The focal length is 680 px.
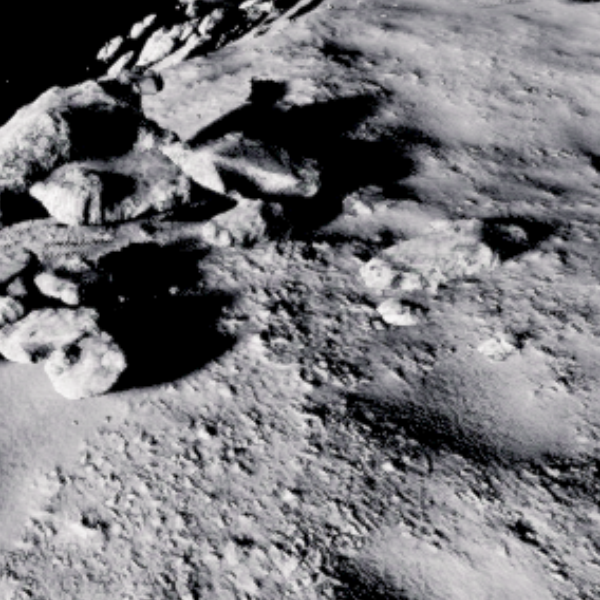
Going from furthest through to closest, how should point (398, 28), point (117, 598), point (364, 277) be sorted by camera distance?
1. point (398, 28)
2. point (364, 277)
3. point (117, 598)

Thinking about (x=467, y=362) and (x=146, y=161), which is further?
(x=146, y=161)

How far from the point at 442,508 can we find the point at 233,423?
1.17m

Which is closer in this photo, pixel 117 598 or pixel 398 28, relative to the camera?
pixel 117 598

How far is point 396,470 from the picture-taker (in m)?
3.36

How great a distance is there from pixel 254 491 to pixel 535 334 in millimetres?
1977

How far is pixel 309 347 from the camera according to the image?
4261 mm

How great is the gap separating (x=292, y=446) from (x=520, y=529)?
3.65 feet

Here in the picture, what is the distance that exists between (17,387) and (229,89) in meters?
5.85

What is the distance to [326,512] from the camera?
3122mm

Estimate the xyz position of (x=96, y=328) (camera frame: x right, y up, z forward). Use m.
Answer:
(-1.25, -0.17, 4.03)

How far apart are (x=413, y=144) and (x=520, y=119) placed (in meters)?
1.15

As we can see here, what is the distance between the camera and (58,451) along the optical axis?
11.5ft

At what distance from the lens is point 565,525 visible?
3064mm

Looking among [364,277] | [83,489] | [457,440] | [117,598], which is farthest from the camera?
[364,277]

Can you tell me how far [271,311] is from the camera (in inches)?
182

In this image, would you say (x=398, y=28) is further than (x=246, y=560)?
Yes

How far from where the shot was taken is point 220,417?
12.2 feet

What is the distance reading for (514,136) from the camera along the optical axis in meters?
7.22

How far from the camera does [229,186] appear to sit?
5.53m

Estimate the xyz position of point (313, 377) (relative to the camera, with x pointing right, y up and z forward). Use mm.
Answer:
(64, -461, 4009)

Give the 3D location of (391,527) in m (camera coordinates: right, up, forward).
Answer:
(0.41, -1.03, 3.05)

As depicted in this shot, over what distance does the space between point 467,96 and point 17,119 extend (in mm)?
4626
